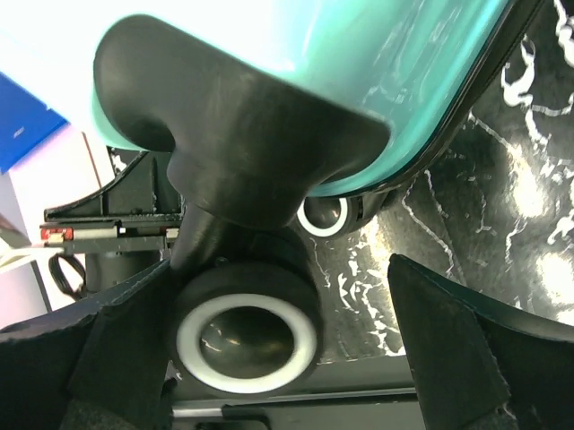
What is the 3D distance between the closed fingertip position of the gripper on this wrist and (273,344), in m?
0.041

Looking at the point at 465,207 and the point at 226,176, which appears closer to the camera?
the point at 226,176

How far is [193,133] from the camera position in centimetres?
8.7

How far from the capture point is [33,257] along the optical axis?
0.805ft

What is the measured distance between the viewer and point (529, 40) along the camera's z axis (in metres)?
0.237

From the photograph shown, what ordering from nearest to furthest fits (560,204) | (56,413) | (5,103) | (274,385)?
(56,413), (274,385), (560,204), (5,103)

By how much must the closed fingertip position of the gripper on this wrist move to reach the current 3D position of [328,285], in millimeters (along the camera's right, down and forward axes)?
(38, 44, 188)

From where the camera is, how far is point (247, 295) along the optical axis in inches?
4.16

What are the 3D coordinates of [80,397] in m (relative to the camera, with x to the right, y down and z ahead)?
(-0.045, 0.038, 0.075)

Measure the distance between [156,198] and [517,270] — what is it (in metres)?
0.284

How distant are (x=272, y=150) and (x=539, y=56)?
249mm

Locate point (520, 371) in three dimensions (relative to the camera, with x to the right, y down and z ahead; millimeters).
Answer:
(43, 29, 65)

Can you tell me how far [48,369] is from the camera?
6.5cm

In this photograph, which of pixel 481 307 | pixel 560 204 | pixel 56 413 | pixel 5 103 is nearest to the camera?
pixel 56 413

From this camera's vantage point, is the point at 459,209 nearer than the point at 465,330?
No

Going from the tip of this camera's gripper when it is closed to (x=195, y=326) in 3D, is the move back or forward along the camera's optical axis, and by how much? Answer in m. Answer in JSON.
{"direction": "back", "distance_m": 0.038}

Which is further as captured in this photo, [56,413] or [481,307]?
[481,307]

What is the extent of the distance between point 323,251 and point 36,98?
42.9cm

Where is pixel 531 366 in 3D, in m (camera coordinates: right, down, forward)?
(0.043, 0.027, 0.062)

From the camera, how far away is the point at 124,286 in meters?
0.107

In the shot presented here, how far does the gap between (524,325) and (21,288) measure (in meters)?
0.728

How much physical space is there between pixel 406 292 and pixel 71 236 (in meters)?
0.232

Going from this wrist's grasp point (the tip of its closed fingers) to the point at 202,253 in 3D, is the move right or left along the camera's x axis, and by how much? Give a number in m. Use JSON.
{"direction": "left", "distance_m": 0.027}

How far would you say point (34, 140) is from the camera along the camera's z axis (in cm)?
47.8

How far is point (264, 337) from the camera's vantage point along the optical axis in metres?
0.114

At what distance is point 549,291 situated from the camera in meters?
0.254

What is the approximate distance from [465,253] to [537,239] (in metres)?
0.050
